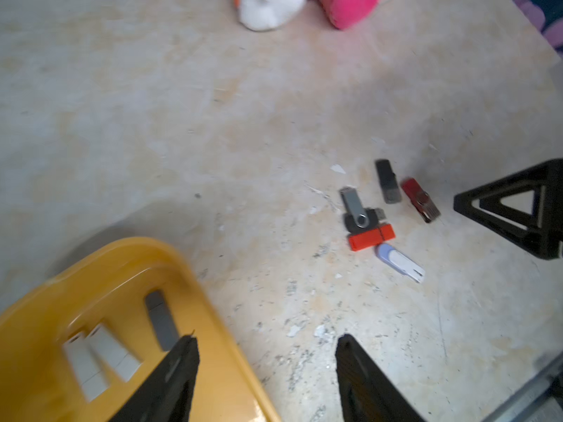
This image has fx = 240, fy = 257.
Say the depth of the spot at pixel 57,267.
23.4 cm
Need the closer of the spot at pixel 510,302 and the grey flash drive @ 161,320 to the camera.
the grey flash drive @ 161,320
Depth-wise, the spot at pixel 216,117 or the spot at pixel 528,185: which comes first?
the spot at pixel 528,185
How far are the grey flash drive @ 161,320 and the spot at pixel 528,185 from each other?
31.9 cm
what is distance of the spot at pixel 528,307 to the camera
29.4 cm
